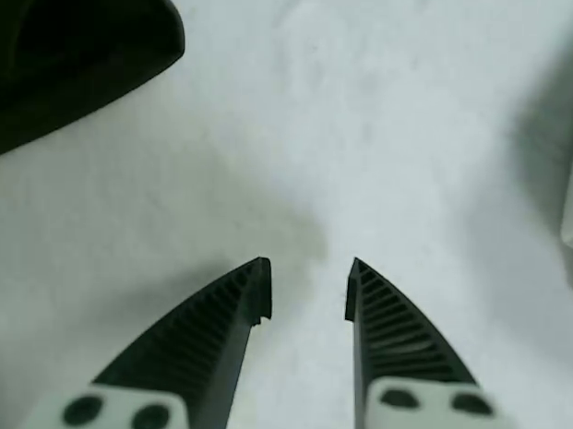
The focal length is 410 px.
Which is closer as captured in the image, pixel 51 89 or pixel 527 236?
pixel 51 89

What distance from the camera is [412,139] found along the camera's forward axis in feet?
0.47

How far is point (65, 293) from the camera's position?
0.12 metres

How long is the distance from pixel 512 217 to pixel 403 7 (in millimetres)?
83

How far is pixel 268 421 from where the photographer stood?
132 millimetres

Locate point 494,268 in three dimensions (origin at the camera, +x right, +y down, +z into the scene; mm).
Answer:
(74, 19, 148)

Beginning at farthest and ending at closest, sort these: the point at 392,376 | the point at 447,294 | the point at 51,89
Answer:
the point at 447,294
the point at 51,89
the point at 392,376

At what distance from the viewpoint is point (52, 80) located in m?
0.12

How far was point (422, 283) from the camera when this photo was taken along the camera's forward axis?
143 mm

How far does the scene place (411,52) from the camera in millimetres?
142

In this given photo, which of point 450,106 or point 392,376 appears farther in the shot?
point 450,106

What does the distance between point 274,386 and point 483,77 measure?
128 mm

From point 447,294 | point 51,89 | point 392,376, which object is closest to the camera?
point 392,376

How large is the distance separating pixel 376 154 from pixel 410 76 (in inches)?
1.17

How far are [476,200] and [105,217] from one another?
0.402 ft

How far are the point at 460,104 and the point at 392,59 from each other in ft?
0.10

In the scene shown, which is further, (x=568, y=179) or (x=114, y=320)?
(x=568, y=179)

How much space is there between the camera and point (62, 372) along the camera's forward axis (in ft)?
0.40

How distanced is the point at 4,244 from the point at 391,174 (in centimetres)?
11.9

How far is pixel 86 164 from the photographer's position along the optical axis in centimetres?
12.2

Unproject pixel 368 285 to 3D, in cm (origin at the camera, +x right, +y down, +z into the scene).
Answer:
(2.3, 2.0, 11.4)

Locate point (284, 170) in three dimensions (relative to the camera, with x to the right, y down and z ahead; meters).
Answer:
(-0.001, -0.014, 0.133)

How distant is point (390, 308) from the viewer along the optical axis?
0.342 ft
